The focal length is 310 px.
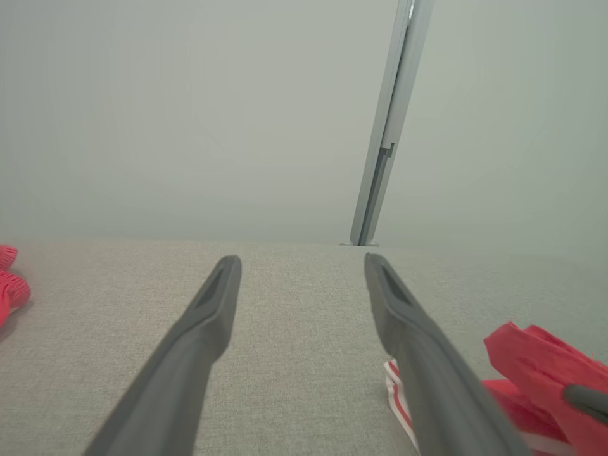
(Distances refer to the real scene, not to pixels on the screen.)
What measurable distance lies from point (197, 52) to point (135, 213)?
14.61 inches

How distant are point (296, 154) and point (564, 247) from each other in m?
0.898

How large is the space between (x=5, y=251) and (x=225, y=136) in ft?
1.459

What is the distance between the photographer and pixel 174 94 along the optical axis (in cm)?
62.1

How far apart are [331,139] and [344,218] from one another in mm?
205

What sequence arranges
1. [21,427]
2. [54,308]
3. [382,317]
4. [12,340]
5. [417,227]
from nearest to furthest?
[382,317] → [21,427] → [12,340] → [54,308] → [417,227]

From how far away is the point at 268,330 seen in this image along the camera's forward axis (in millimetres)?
299

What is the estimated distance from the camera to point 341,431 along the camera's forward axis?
0.223 meters

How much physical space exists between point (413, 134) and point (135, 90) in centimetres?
61.5

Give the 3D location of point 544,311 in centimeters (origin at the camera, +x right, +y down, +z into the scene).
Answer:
(30.2, 10.6, 38.8)

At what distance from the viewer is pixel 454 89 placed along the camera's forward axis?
72.1cm

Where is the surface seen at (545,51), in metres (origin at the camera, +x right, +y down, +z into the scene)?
(0.573, -0.419, 0.707)

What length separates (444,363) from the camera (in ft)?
0.219

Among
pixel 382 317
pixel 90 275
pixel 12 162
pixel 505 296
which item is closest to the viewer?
pixel 382 317

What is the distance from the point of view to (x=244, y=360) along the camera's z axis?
0.266 meters

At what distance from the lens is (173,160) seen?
676 mm

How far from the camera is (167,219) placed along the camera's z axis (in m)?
0.729

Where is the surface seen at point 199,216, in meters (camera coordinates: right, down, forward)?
(-0.245, -0.027, 0.740)

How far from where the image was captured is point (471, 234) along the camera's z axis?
0.900 meters

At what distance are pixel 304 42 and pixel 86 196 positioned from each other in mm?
565

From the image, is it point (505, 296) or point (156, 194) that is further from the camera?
point (156, 194)

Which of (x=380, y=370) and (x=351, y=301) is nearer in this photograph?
(x=380, y=370)

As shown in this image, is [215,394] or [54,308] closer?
[215,394]
